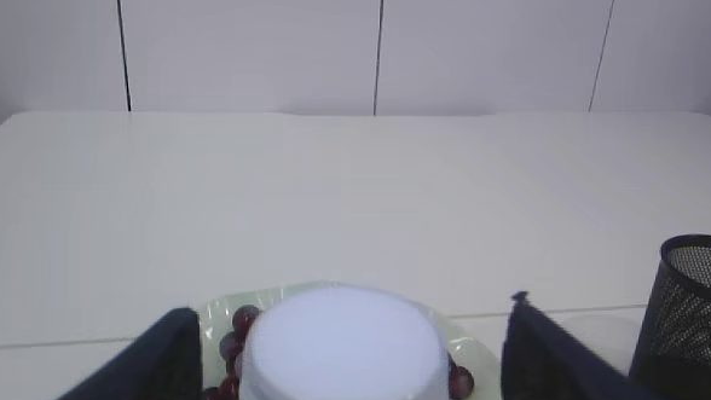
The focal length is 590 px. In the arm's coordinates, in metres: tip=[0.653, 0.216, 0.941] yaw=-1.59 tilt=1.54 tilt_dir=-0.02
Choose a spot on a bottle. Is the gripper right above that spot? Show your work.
Bottle: pixel (345, 392)
Spot straight below the gripper: (353, 348)
Offset right in the picture ≈ -0.002 m
Offset up in the picture ≈ -0.018 m
Picture right, in the arm's axes = (cos(yaw), sin(yaw)) = (cos(-1.59), sin(-1.59)) = (-0.019, -1.000)
Picture up, in the arm's axes = (-sin(yaw), cos(yaw)) = (1.000, -0.019)
Move = offset right × picture right + offset up × picture up = -0.002 × (-0.019, -1.000) + (-0.018) × (1.000, -0.019) = (-0.018, 0.002) m
Goal = tip + move = (0.653, 0.216) + (-0.018, 0.002) = (0.635, 0.218) m
Distance to move = √((-0.018)² + 0.002²) = 0.018 m
Lined up (within 0.02 m)? 0.018 < 0.02, so yes
